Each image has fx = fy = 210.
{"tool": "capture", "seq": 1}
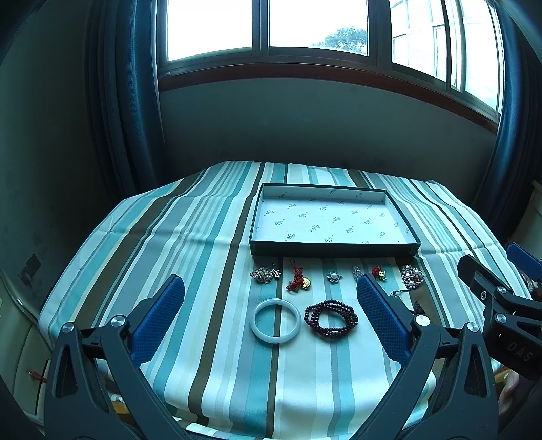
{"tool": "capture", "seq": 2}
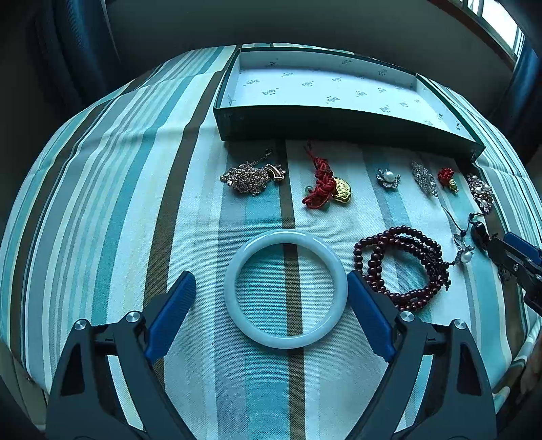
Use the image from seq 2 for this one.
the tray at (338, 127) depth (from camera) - 6.3 inches
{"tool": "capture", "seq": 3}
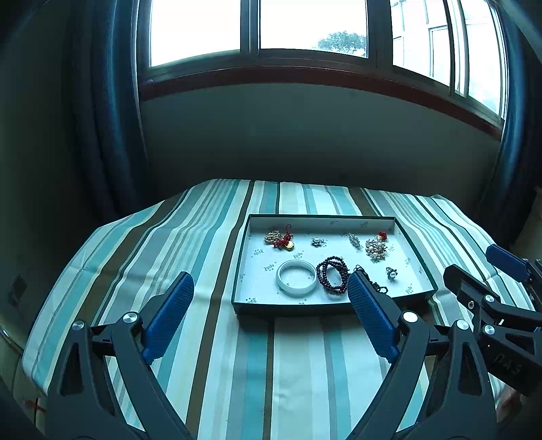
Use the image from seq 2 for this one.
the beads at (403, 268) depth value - 4.7 inches
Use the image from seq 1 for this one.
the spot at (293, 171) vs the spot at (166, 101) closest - The spot at (293, 171)
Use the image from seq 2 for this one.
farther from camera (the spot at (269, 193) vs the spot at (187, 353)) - The spot at (269, 193)
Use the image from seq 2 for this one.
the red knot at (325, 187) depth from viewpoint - 5.4 inches
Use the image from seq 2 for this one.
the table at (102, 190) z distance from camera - 6.0 inches
